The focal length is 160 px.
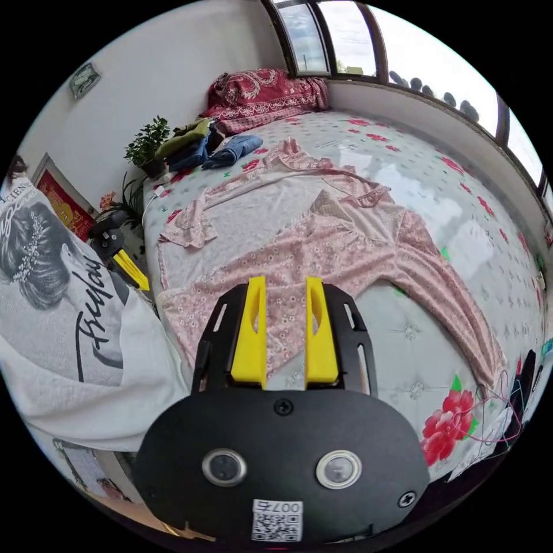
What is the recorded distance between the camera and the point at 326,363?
6.2 centimetres

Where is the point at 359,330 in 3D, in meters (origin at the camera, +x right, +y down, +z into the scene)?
(0.042, 0.025, 0.074)

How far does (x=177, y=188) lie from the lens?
23.07 inches

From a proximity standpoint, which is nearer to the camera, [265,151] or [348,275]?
[348,275]

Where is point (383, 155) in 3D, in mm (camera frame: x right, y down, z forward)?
(439, -528, 457)

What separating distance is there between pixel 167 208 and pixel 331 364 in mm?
736

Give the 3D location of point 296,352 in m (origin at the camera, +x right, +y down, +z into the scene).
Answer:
(0.030, 0.108, 0.234)

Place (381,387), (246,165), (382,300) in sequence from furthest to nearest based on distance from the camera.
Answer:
(246,165)
(382,300)
(381,387)

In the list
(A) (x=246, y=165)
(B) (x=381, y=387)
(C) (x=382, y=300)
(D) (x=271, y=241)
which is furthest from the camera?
(A) (x=246, y=165)

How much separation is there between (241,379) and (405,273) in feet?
1.07

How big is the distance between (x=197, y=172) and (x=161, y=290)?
2.036 feet

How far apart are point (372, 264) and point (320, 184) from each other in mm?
284

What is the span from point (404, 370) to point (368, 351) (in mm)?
239

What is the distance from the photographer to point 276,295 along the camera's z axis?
0.28 m

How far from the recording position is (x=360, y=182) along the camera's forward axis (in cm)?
37.7

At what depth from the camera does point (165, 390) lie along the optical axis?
20.1 centimetres

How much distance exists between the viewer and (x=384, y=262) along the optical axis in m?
0.27

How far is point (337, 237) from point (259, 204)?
22.4 cm

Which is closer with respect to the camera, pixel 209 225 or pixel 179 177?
pixel 209 225

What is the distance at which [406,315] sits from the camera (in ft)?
0.75

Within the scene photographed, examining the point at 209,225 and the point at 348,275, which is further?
the point at 209,225

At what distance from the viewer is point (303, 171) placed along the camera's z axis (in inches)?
16.74

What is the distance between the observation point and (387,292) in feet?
0.83
